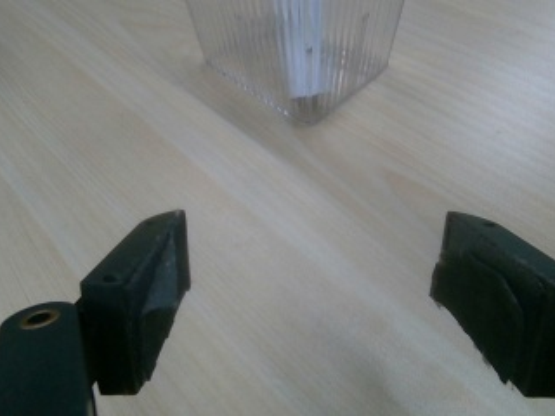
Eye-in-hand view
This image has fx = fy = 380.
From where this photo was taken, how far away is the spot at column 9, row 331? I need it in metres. The depth is 0.060 m.
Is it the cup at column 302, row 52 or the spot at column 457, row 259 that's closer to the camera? The nearer one is the spot at column 457, row 259.
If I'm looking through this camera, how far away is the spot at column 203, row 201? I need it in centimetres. 19.6 cm or so.
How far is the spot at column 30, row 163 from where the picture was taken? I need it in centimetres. It's roughly 21.8 cm from the lens.
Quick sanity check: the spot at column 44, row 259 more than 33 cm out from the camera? Nope
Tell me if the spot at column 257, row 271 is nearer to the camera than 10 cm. Nope
